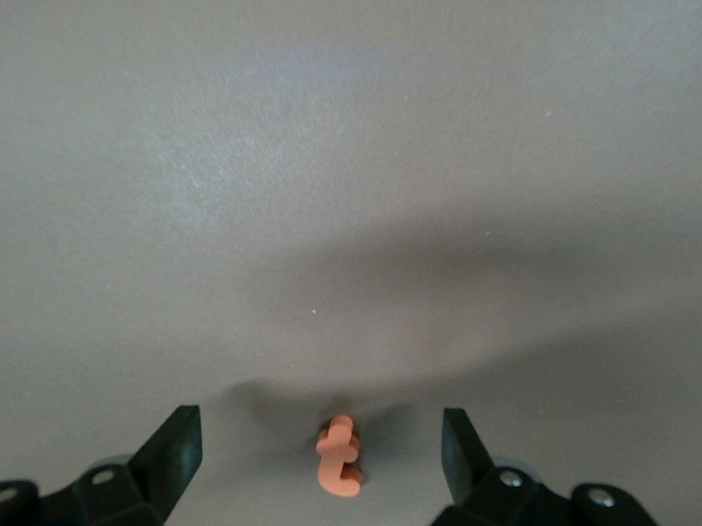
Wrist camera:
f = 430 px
### Distance of the surface at 60,190 from the lens, in inches?
Depth: 6.6 inches.

### What's the range from the camera to the surface at 171,150, in inches?
It's 6.4 inches away.

### Identify the one closer to the camera: the surface at 588,500 or the surface at 505,359.
That would be the surface at 588,500.

### What's the camera depth reading for the surface at 569,69, in inches?
The surface at 569,69 sits about 5.9 inches away.

